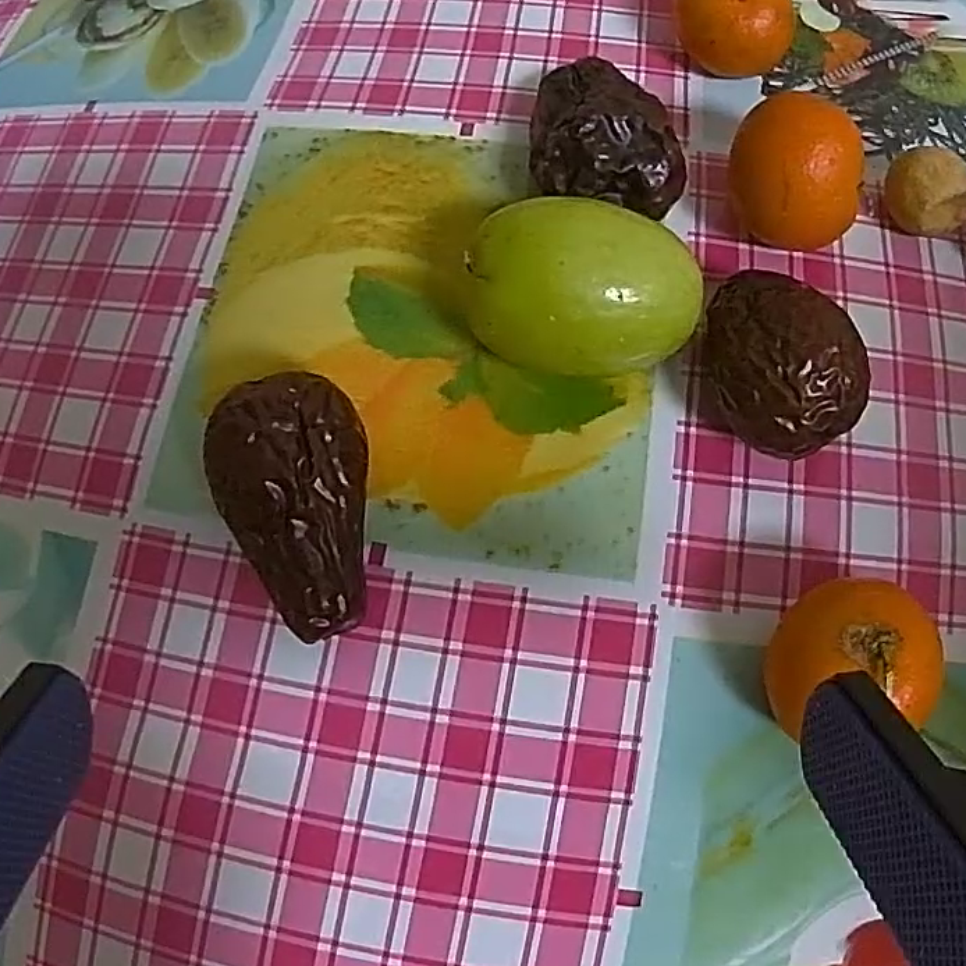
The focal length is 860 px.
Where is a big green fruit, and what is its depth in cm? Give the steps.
Location: (579, 284)
Edge pixels: (467, 280), (703, 296)
Size in pixels = sqrt((703 - 467)**2 + (296 - 280)**2) = 237 px
Real size ~ 5.0 cm
Distance from the camera = focal length * real size / size in pixels = 860 * 5.0 / 237 = 18.1 cm
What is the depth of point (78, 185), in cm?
23.9
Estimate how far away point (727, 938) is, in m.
0.14
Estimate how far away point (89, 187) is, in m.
0.24
